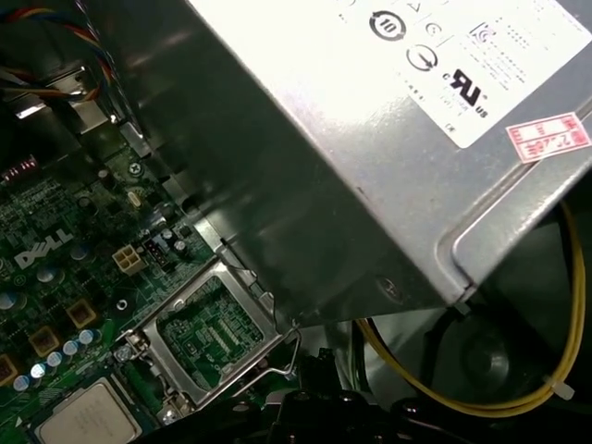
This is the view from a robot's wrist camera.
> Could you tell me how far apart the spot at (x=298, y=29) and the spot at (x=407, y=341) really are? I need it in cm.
Roughly 18.0 cm
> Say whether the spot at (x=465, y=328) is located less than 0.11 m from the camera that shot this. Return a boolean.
False
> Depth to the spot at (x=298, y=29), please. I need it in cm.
Roughly 6.1 cm
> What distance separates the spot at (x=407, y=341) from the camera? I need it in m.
Roughly 0.201 m
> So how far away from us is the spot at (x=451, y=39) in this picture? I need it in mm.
Roughly 65 mm
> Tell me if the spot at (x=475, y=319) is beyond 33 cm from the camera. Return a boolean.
False
